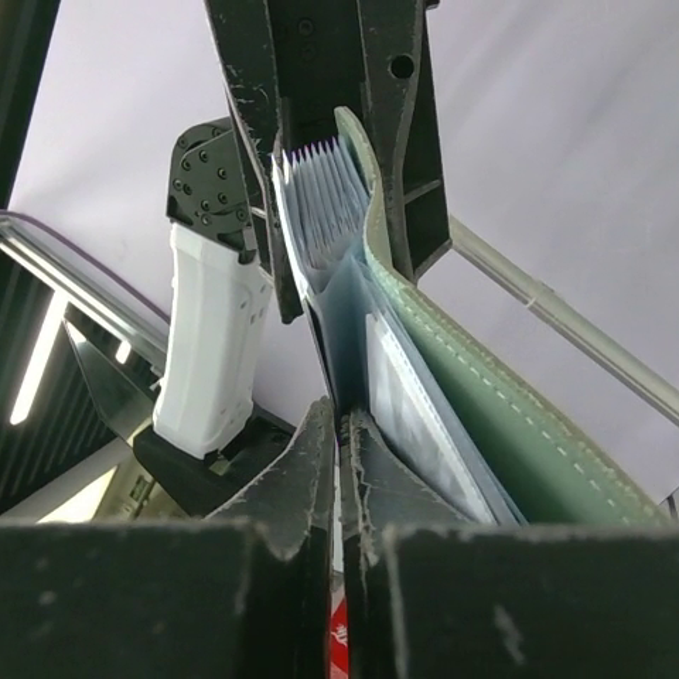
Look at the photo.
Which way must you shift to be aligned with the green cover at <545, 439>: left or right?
Right

